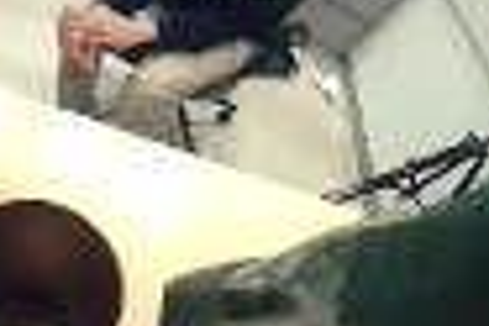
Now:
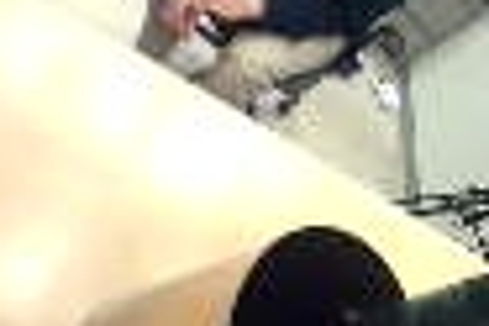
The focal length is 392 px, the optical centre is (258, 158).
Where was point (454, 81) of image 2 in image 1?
[392, 61]
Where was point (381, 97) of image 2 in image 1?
[324, 88]
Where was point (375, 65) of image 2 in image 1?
[316, 59]
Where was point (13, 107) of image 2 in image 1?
out of view
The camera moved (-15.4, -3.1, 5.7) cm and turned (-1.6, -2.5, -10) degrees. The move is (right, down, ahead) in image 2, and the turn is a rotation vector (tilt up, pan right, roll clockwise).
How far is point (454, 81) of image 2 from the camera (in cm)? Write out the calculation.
Match in image 1: (392, 61)
Lens distortion: too large to triangulate
Depth by eye ≈ 204.4 cm
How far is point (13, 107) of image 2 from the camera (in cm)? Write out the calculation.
Match in image 1: out of view, so can't triangulate
Depth by eye ≈ 35.2 cm
